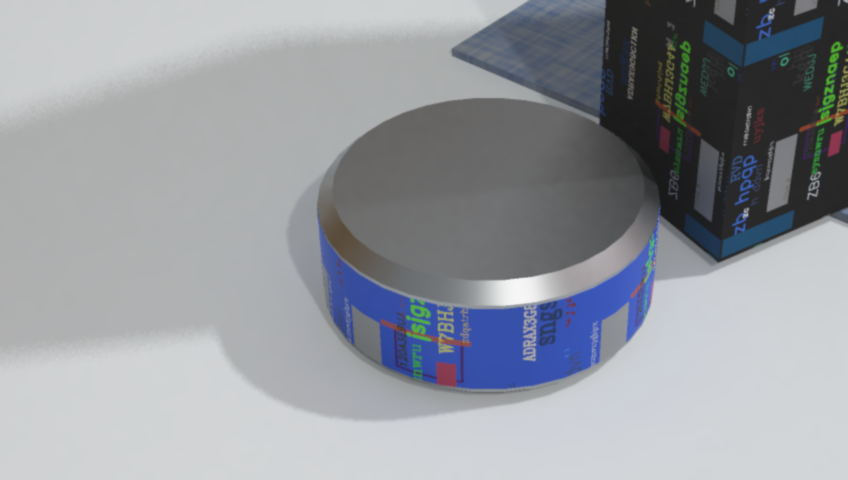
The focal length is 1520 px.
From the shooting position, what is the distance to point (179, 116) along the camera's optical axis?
46.7 cm

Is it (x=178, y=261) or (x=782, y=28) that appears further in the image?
(x=178, y=261)

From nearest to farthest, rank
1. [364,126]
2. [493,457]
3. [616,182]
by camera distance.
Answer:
[493,457]
[616,182]
[364,126]

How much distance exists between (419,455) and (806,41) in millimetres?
137

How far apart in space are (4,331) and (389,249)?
0.352 feet

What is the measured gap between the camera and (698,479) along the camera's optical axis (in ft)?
1.125

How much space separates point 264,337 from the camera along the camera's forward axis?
38.5 centimetres

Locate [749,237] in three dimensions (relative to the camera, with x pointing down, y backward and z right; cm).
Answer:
(-0.1, -39.9, 8.5)

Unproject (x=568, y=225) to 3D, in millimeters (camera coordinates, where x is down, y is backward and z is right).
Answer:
(-3, -361, 34)

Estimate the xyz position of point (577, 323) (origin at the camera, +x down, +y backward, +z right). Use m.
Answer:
(0.019, -0.354, 0.036)

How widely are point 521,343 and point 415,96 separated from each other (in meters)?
0.140

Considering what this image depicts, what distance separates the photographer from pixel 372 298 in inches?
14.07

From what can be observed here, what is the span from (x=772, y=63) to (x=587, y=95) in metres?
0.104

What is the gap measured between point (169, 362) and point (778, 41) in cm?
16.8

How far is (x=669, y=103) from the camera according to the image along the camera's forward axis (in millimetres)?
393

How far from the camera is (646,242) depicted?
361 millimetres

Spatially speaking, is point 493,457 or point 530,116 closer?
point 493,457

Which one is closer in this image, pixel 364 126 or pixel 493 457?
pixel 493 457

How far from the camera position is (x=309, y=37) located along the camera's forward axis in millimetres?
503

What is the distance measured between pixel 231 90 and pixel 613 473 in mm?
196

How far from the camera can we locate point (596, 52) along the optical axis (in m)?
0.485

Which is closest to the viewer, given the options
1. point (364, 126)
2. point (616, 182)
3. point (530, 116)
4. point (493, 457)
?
point (493, 457)

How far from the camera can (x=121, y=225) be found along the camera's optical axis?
0.424 meters
